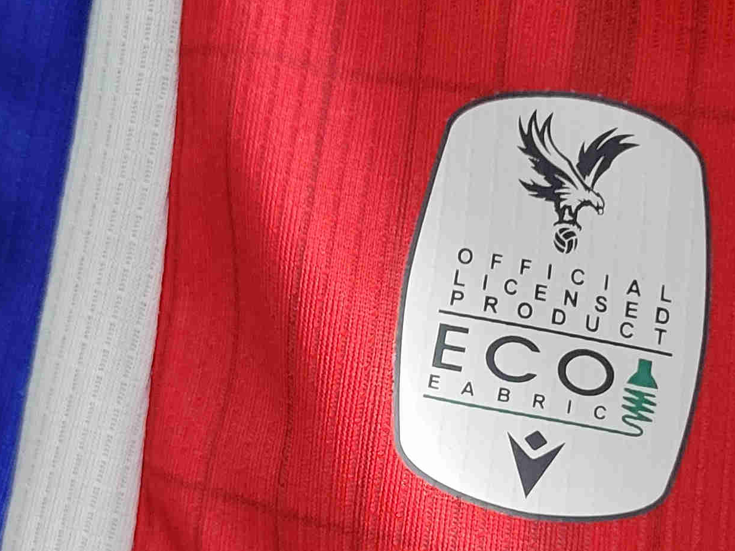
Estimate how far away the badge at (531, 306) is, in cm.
25.0
